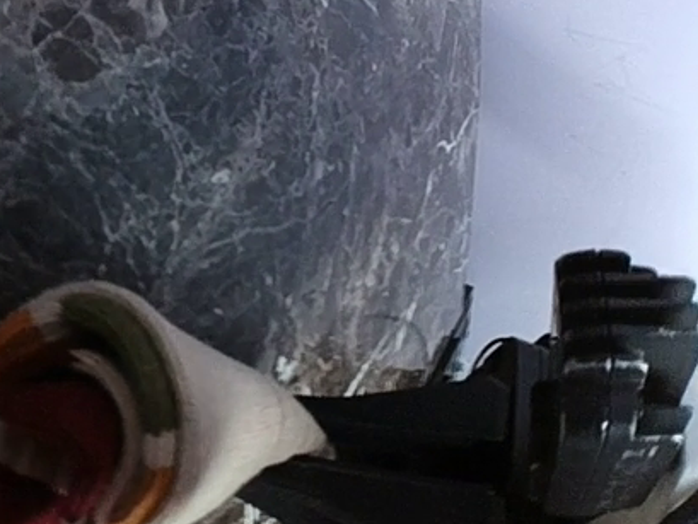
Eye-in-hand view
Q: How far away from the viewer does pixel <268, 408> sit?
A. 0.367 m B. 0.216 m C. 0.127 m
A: C.
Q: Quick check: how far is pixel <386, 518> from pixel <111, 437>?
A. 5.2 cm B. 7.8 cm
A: B.
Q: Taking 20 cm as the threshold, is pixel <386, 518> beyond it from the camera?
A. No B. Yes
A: A.
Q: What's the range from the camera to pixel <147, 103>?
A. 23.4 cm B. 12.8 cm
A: B.
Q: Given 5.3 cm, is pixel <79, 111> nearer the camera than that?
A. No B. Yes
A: A.
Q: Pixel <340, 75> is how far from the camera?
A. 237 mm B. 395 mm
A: A.
